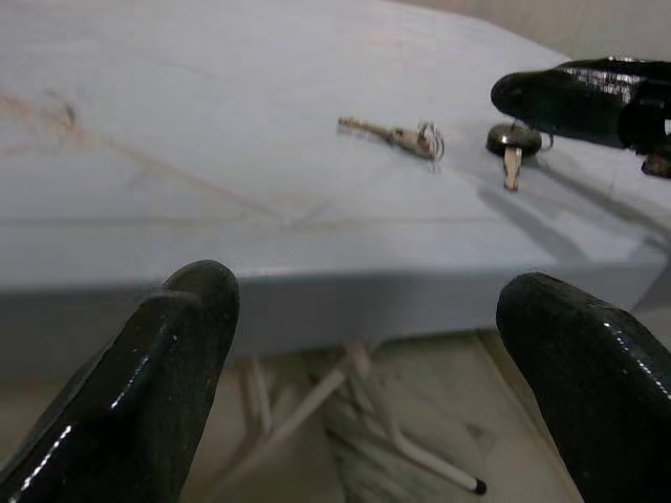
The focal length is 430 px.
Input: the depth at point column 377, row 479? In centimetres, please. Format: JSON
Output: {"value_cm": 82.3}
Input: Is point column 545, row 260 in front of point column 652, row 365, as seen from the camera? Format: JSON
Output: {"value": false}
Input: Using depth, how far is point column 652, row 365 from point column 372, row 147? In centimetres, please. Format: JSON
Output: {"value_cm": 20.2}
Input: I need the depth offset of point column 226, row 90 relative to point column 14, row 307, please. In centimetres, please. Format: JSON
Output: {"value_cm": 15.3}
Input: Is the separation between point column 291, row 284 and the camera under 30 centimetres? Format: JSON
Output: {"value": true}
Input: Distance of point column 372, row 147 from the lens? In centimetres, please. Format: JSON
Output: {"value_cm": 24.7}
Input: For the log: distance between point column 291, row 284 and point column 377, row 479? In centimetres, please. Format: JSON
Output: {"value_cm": 80.8}
